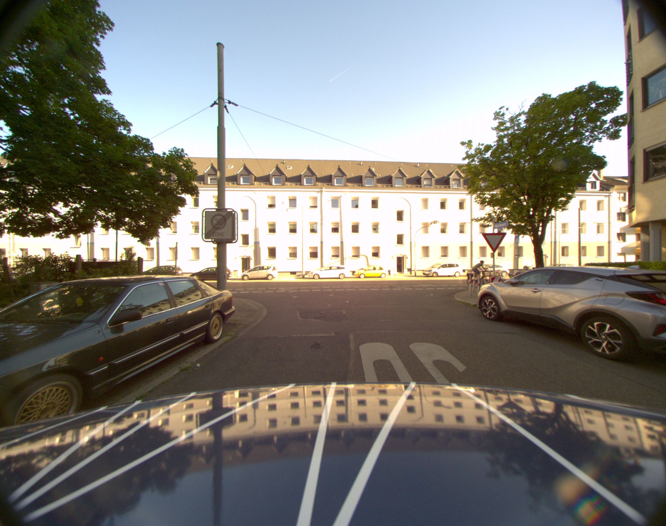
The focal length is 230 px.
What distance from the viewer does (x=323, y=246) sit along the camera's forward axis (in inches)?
1131

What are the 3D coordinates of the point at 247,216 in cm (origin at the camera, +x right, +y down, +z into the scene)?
(-1153, -652, 3091)

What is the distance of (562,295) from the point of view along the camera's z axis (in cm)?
462

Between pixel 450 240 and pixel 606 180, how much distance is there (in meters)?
28.5

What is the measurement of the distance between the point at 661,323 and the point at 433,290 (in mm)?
11134

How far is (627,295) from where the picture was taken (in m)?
3.72

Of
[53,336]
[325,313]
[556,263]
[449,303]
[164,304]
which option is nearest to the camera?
[53,336]

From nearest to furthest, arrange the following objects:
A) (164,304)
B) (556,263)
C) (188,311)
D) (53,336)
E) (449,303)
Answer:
1. (53,336)
2. (164,304)
3. (188,311)
4. (449,303)
5. (556,263)

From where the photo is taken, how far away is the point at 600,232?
31.9 m

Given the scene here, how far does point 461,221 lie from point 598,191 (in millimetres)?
19607

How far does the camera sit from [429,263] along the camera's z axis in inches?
1173

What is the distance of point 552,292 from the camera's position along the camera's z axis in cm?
483

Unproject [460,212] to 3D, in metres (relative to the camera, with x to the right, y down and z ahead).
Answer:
(16.21, -6.83, 30.04)

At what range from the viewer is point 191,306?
13.9 feet

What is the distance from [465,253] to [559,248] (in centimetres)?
1292

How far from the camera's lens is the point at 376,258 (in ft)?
96.0

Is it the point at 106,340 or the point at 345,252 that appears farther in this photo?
the point at 345,252

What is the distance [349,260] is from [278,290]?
15490 mm

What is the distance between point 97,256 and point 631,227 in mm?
43549

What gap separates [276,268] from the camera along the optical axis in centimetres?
2574

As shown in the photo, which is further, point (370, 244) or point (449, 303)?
point (370, 244)

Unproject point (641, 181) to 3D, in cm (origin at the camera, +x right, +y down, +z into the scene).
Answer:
(1162, -319, 885)

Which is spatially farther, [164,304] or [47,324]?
[164,304]
